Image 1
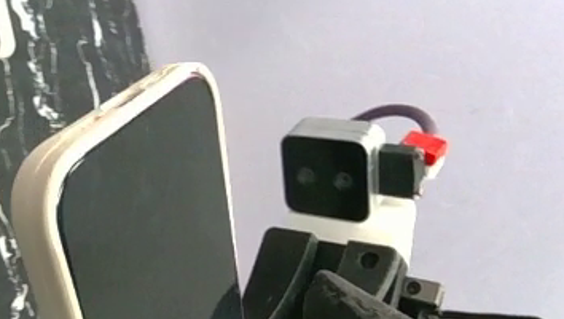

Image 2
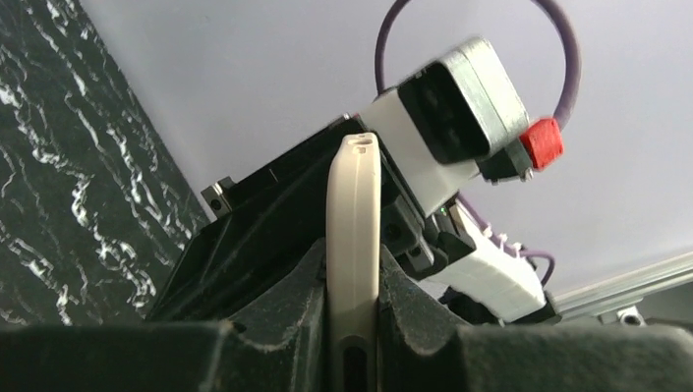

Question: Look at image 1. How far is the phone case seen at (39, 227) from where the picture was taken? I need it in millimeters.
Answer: 127 millimeters

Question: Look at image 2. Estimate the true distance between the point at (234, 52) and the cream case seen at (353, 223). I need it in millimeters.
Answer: 665 millimeters

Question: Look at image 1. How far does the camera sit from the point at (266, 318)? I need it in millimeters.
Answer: 271 millimeters

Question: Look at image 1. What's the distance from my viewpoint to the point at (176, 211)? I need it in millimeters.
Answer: 173 millimeters

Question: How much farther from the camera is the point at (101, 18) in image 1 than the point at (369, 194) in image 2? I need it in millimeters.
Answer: 554 millimeters

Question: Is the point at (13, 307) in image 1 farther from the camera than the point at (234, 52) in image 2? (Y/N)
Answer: N

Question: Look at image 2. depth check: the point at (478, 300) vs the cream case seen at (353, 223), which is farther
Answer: The point at (478, 300)

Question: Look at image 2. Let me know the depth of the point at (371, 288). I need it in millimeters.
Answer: 98 millimeters

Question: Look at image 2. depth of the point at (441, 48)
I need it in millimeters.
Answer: 665 millimeters

